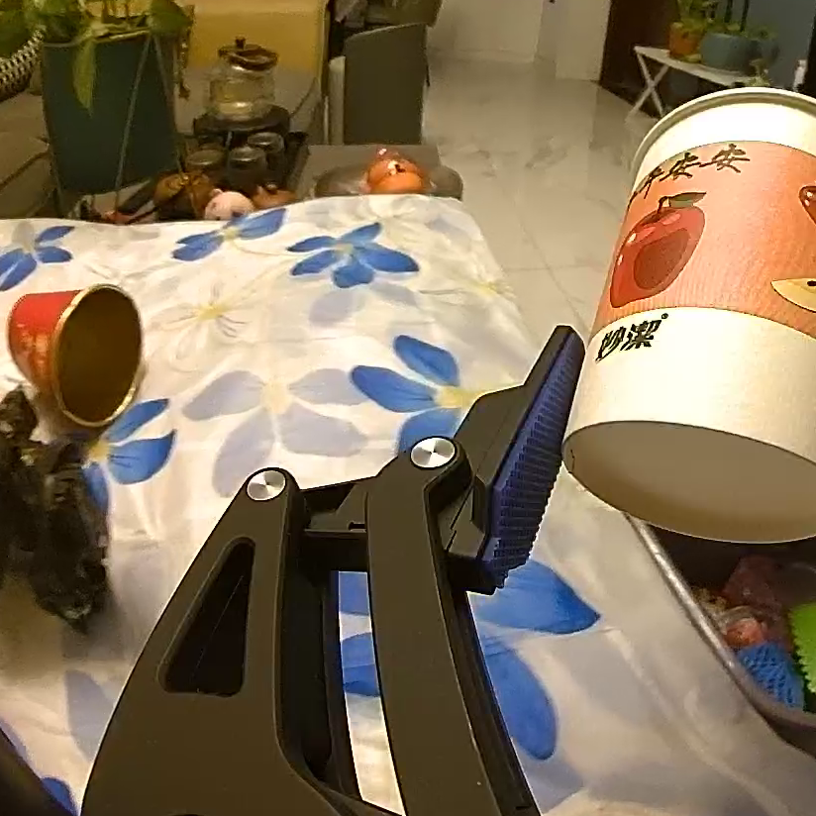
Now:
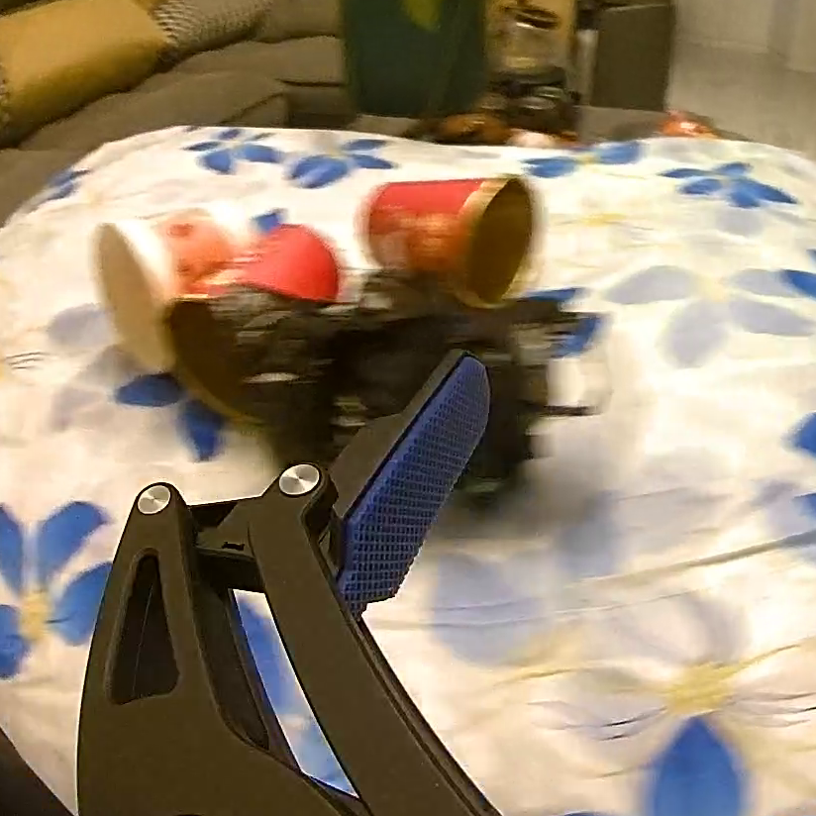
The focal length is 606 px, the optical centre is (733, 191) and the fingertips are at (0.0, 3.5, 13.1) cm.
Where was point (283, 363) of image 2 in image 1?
out of view
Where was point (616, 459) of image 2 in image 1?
[162, 597]
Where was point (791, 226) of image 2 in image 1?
[393, 304]
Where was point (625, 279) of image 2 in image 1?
[202, 390]
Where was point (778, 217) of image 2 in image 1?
[383, 294]
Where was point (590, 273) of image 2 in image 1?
[184, 380]
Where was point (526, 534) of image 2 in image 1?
[107, 666]
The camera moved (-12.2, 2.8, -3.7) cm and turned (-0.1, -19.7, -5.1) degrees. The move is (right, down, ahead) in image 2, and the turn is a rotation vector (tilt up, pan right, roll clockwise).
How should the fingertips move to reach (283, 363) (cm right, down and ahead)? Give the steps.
Match in image 1: out of view, so can't triangulate
Estimated depth ≈ 14.7 cm
Right of the camera ≈ -14.3 cm
Down from the camera ≈ 5.5 cm
From the fingertips = (right, down, depth) − fingertips = (-14.3, 5.5, 14.7) − (0.0, 3.5, 13.1) = (-14.3, 2.0, 1.6) cm
Between the fingers? no
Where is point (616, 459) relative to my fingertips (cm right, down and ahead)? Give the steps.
Match in image 1: (162, 597)
Lens distortion: too large to triangulate
Estimated depth ≈ 19.4 cm
Right of the camera ≈ -4.1 cm
Down from the camera ≈ 9.3 cm
From the fingertips = (right, down, depth) − fingertips = (-4.1, 9.3, 19.4) − (0.0, 3.5, 13.1) = (-4.1, 5.8, 6.3) cm
Between the fingers? no
